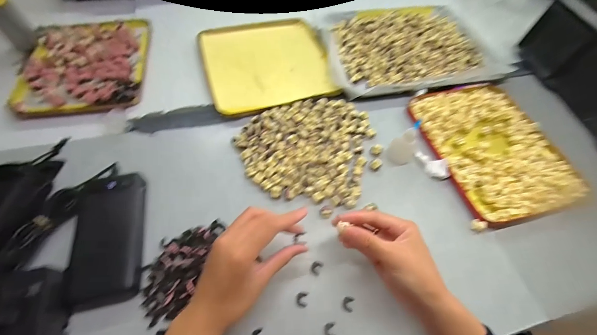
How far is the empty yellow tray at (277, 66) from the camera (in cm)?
52.3
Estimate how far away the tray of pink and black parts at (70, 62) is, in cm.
49.0
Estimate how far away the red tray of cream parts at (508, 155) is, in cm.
44.4
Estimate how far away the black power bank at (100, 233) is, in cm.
32.5
